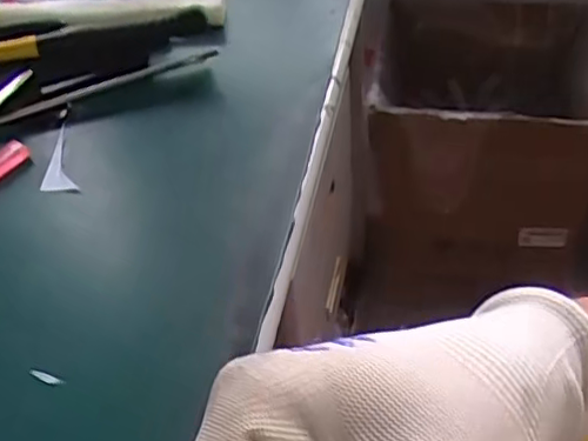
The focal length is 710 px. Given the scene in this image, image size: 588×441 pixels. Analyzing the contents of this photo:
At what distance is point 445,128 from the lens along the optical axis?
107.5 cm

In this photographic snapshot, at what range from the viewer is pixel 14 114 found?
0.583m

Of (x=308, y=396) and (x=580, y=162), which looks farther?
(x=580, y=162)

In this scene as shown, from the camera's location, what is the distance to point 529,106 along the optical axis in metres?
1.397

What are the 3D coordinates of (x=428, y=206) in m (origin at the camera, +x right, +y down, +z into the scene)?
(0.224, -0.023, 1.179)

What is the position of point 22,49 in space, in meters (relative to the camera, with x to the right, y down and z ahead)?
(-0.225, -0.141, 0.603)

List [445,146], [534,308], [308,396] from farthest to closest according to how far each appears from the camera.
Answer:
[445,146], [534,308], [308,396]

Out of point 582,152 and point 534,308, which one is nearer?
point 534,308

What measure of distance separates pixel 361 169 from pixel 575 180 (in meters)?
0.367

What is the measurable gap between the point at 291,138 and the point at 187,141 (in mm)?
83

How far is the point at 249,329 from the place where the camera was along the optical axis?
1.407 ft

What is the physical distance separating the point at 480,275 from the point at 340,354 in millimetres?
1205

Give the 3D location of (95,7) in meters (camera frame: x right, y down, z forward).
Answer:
(-0.187, -0.201, 0.685)

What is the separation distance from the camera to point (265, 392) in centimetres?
15.9

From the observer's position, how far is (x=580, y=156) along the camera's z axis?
1126 millimetres

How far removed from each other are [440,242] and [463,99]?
0.338m

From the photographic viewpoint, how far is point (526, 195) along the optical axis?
120.7 centimetres

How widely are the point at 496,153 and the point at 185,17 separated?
65.1 centimetres

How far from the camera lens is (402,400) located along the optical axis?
161mm

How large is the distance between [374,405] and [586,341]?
0.247ft

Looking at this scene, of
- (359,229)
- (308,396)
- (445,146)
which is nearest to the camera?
(308,396)

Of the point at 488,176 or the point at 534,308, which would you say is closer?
the point at 534,308

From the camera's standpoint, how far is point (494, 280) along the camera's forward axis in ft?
4.457
